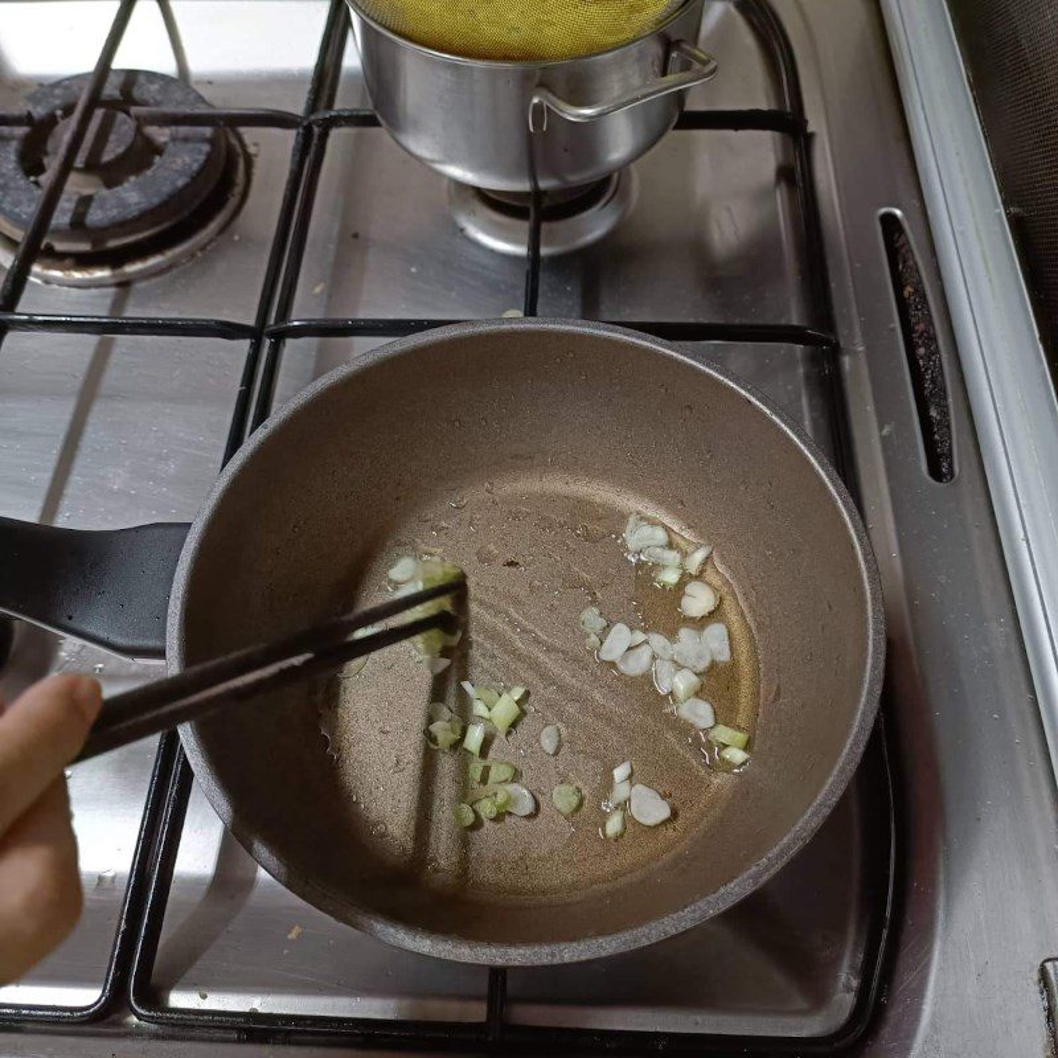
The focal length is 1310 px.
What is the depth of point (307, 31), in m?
0.621
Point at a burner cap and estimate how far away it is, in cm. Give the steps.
Location: (556, 214)
Endpoints: (456, 221), (631, 206)
Span in pixels = √((631 - 456)² + (221 - 206)²) = 176 px
Physical span ≈ 7.6 cm
Depth = focal length · physical span / span in pixels = 1310 · 7.6 / 176 = 56.6 cm
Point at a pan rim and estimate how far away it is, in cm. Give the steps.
Location: (583, 943)
Endpoints: (171, 668), (880, 684)
Span in pixels = √((880 - 171)² + (684 - 668)²) = 709 px
Physical span ≈ 21.0 cm
Depth = focal length · physical span / span in pixels = 1310 · 21.0 / 709 = 38.8 cm
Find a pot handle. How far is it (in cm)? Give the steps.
Location: (628, 98)
Endpoints: (529, 121), (716, 62)
Span in pixels = √((716 - 529)² + (121 - 62)²) = 196 px
Physical span ≈ 6.8 cm
Depth = focal length · physical span / span in pixels = 1310 · 6.8 / 196 = 45.4 cm
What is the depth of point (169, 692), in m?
0.365
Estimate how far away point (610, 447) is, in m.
0.525
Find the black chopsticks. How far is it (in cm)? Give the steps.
Location: (262, 668)
Endpoints: (77, 758), (463, 589)
Span in pixels = √((463 - 77)² + (758 - 589)²) = 421 px
Physical span ≈ 12.4 cm
Depth = focal length · physical span / span in pixels = 1310 · 12.4 / 421 = 38.6 cm
